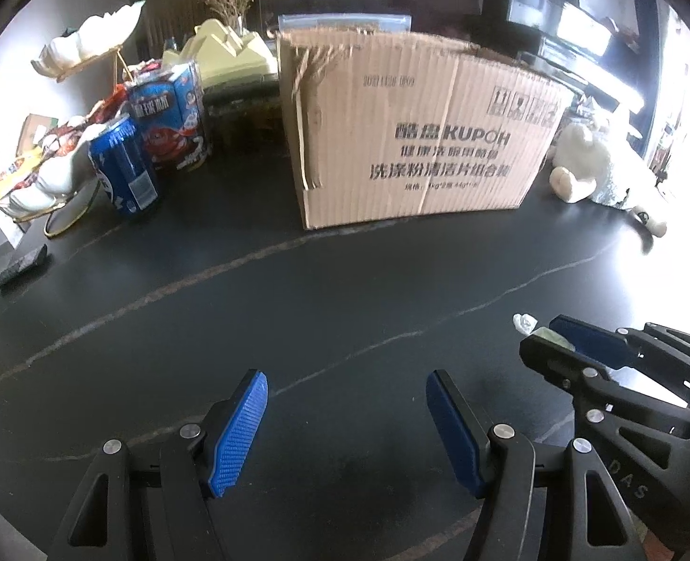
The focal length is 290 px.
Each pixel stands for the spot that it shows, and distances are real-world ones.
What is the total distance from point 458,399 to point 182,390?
0.533ft

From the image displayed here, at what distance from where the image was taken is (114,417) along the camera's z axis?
0.138 metres

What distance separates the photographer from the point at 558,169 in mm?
280

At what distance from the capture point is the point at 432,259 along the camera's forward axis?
0.734ft

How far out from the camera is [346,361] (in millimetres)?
173

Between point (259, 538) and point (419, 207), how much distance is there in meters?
0.269

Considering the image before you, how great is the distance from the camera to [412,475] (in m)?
0.131

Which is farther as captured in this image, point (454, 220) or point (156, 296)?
point (454, 220)

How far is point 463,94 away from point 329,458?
0.242m

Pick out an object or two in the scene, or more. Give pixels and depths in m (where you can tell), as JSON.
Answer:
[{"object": "dark remote", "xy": [20, 267]}, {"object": "open cardboard box", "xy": [421, 134], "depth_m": 0.181}, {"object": "blue can", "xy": [123, 168], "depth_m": 0.213}, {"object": "white shell-shaped stand", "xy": [43, 182]}, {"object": "blue snack carton", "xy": [171, 116], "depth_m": 0.244}]

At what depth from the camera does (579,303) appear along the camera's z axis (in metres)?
0.200

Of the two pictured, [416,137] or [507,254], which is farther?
[507,254]

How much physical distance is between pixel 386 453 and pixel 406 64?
226 mm

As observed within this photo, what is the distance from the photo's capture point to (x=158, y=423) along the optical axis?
141 mm

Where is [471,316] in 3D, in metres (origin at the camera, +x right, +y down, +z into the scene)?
(0.090, 0.025, 0.193)

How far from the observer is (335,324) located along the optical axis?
7.42 inches

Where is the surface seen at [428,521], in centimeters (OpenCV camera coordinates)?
(4.6, 13.1, 11.3)

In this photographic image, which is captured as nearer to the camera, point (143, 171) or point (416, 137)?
point (416, 137)
